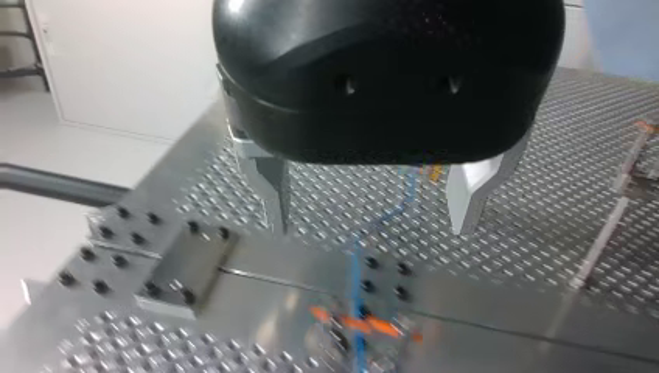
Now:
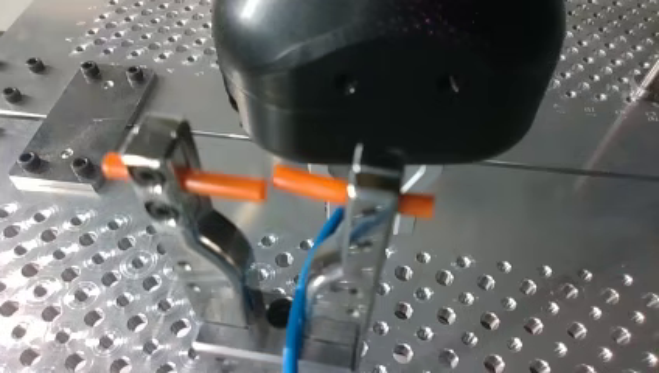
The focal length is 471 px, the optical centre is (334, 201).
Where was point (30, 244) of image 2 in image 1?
[149, 348]
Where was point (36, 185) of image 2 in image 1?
[154, 306]
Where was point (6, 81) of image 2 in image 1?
[131, 227]
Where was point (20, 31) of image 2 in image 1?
[140, 190]
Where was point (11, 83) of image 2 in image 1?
[135, 228]
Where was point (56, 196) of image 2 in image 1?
[167, 316]
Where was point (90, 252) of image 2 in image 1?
[190, 358]
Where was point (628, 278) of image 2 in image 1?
out of view
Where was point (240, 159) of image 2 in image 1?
[294, 301]
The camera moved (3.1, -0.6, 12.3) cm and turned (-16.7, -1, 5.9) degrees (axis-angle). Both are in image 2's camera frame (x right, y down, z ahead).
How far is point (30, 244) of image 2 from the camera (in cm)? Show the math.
Match in image 1: (149, 348)
Lens distortion: small
Corrected for the turn = (149, 348) rotated by (16.7, 1, -5.9) degrees = (176, 223)
Disparity in x = 176 - 30 = 146 px
Pixels from centre = 176 - 334 = -158 px
Depth = (focal length · move right - pixels from centre · move ahead) / disparity = (471 · 3.1 - (-158) · 12.3) / 146 = (1460.1 - (-1943.4)) / 146 = 3403.5 / 146 = 23.3 cm
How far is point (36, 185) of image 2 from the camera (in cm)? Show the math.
Match in image 1: (154, 306)
Lens distortion: small
Corrected for the turn = (154, 306) rotated by (16.7, 1, -5.9) degrees = (172, 184)
Disparity in x = 172 - 36 = 136 px
Pixels from centre = 172 - 334 = -162 px
Depth = (focal length · move right - pixels from centre · move ahead) / disparity = (471 · 3.1 - (-162) · 12.3) / 136 = (1460.1 - (-1992.6)) / 136 = 3452.7 / 136 = 25.4 cm
